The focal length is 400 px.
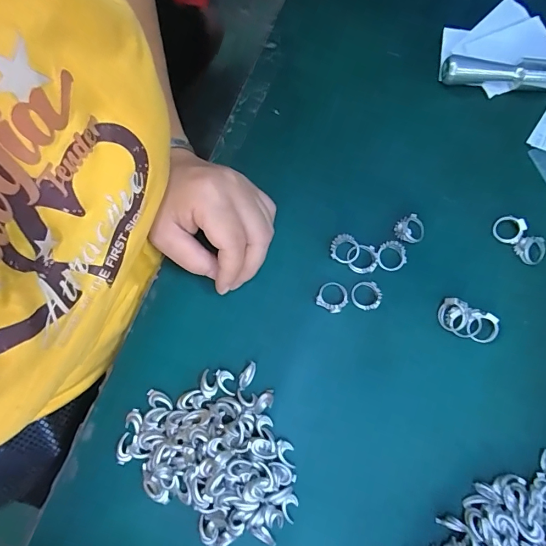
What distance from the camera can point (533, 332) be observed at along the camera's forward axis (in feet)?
0.986

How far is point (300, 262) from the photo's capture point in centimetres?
31.3

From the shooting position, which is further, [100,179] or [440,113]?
[440,113]

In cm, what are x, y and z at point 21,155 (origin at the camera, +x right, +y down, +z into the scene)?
(-10.7, -5.0, 17.2)

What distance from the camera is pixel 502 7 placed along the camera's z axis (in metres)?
0.344

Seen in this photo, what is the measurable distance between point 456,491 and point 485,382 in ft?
0.254

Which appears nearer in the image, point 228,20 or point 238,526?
point 238,526

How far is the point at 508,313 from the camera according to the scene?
0.301 m

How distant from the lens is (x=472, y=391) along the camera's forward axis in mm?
293

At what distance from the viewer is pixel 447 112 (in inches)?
13.47

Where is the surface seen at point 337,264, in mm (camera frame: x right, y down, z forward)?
(50, -7, 310)

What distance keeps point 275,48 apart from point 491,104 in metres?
0.191

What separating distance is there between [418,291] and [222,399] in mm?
165

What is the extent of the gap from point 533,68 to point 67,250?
1.203 feet

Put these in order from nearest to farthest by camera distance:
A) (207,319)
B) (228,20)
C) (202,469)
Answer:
(202,469) < (207,319) < (228,20)

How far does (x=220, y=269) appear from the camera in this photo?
27.5cm

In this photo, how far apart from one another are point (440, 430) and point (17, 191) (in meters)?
0.296

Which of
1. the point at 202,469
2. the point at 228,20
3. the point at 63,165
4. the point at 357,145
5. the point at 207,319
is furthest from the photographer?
the point at 228,20

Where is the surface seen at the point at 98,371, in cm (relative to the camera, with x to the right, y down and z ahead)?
(-14.0, 7.9, 32.5)

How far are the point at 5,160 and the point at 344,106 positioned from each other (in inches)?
10.60

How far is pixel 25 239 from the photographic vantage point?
18.2 cm

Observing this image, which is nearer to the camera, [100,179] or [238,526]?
[100,179]

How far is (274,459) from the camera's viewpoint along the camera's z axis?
274 mm
